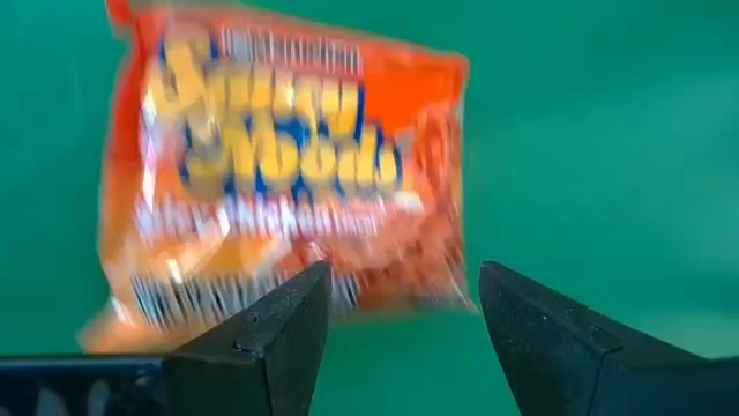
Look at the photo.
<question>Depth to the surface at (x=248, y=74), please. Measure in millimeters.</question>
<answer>132 mm</answer>
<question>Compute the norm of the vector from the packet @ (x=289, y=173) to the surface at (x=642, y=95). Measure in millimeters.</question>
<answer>255 mm</answer>
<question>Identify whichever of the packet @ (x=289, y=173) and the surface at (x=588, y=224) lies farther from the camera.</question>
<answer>The surface at (x=588, y=224)</answer>
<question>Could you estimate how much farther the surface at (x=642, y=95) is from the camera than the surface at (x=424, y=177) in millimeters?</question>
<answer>100 mm</answer>
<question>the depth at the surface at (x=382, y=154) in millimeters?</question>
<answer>147 mm</answer>
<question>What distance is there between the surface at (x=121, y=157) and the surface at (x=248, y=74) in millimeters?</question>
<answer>51 mm</answer>
